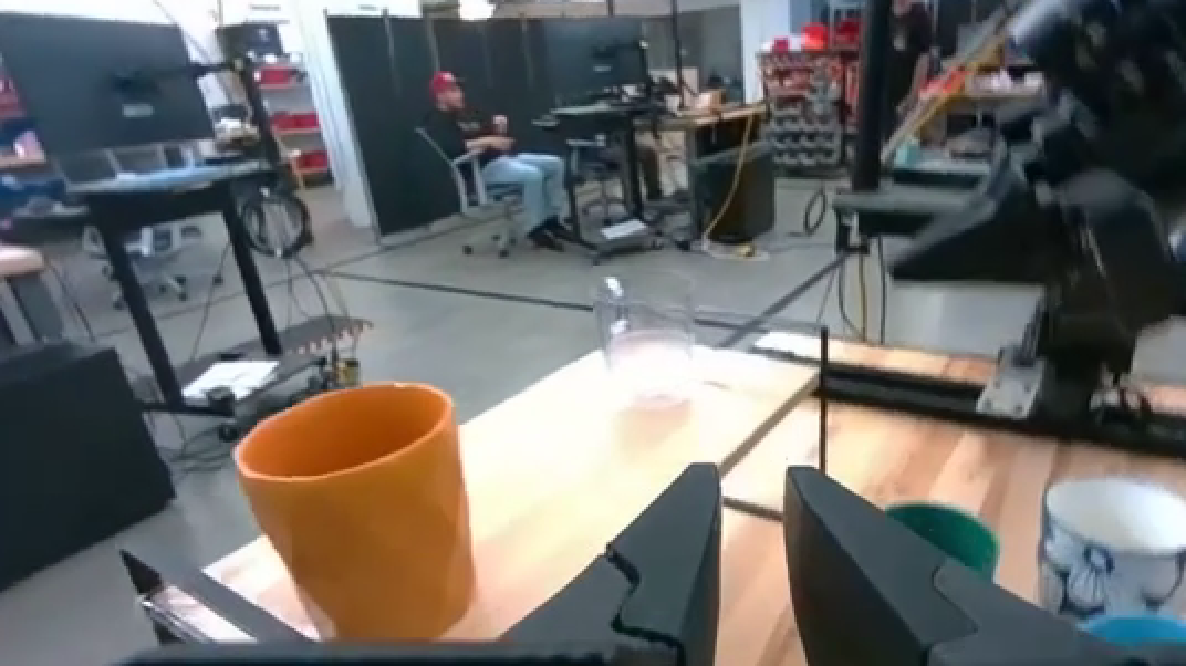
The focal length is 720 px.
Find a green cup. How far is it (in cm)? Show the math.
Position in the image: (950, 527)
Edge pixels: (909, 502), (997, 558)
Span in the image = √((997 - 909)² + (558 - 502)²) = 104 px
Real span ≈ 6.1 cm
Distance from the camera = focal length · real span / span in the image = 720 · 6.1 / 104 = 42.2 cm
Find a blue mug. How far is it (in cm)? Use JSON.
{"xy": [1127, 536], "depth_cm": 41.2}
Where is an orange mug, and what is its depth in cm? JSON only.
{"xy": [310, 492], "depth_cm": 26.0}
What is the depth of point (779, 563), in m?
0.57
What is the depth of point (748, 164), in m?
4.43
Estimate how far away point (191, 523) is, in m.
2.20
